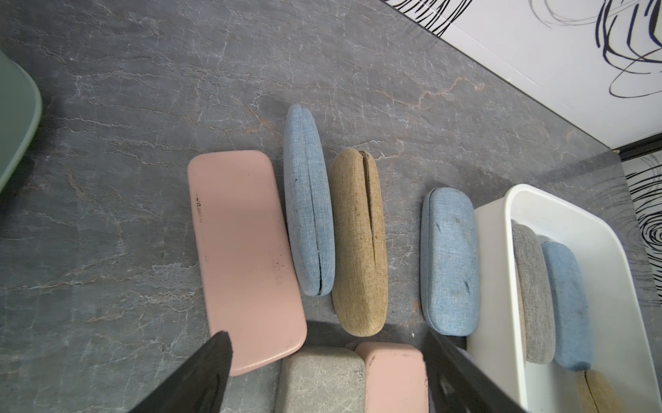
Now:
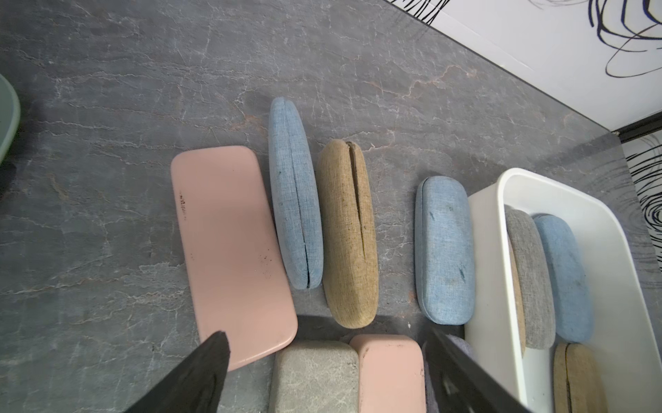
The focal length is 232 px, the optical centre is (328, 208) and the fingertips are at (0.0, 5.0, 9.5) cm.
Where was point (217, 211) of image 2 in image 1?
[232, 215]
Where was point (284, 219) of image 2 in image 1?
[299, 226]
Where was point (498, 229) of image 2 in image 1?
[504, 244]
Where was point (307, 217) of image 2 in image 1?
[321, 225]
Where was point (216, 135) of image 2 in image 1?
[230, 138]
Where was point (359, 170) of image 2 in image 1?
[371, 180]
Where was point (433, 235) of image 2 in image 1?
[439, 246]
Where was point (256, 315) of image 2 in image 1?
[266, 320]
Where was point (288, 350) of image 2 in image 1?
[297, 356]
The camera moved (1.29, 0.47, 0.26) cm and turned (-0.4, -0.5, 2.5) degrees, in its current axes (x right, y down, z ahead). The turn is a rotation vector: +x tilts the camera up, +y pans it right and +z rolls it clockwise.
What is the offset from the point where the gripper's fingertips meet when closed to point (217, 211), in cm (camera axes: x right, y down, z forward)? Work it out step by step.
In image 1: (232, 215)
Lens distortion: small
Corrected for the turn = (232, 215) rotated by (0.4, 0.5, -2.5) degrees = (235, 217)
Disparity in x = 235 − 217 = 18 px
Pixels from centre = 235 − 328 = -93 px
Depth = (focal length × move right − pixels from centre × move ahead) ÷ disparity = (232 × 1.29 − (-93) × 0.26) ÷ 18 = (299.28 − (-24.18)) ÷ 18 = 323.46 ÷ 18 = 18.0 cm
Right of the camera = (x − centre x) × depth ÷ focal length = (217 − 328) × 18.0 ÷ 232 = -8.6 cm
Down from the camera = (y − centre y) × depth ÷ focal length = (211 − 208) × 18.0 ÷ 232 = 0.2 cm
Offset = (right, down, depth) − fingertips = (-8.6, 0.2, 18.0) − (0.0, 5.0, 9.5) = (-8.6, -4.8, 8.5) cm
Is that point where the fingertips would close? no
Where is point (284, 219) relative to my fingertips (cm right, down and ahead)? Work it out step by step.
In image 1: (299, 226)
Lens distortion: small
Corrected for the turn = (299, 226) rotated by (0.4, 0.5, -2.5) degrees = (302, 226)
Disparity in x = 302 − 284 = 18 px
Pixels from centre = 302 − 328 = -26 px
Depth = (focal length × move right − pixels from centre × move ahead) ÷ disparity = (232 × 1.29 − (-26) × 0.26) ÷ 18 = (299.28 − (-6.76)) ÷ 18 = 306.04 ÷ 18 = 17.0 cm
Right of the camera = (x − centre x) × depth ÷ focal length = (284 − 328) × 17.0 ÷ 232 = -3.2 cm
Down from the camera = (y − centre y) × depth ÷ focal length = (219 − 208) × 17.0 ÷ 232 = 0.8 cm
Offset = (right, down, depth) − fingertips = (-3.2, 0.8, 17.0) − (0.0, 5.0, 9.5) = (-3.2, -4.2, 7.5) cm
Is that point where the fingertips would close? no
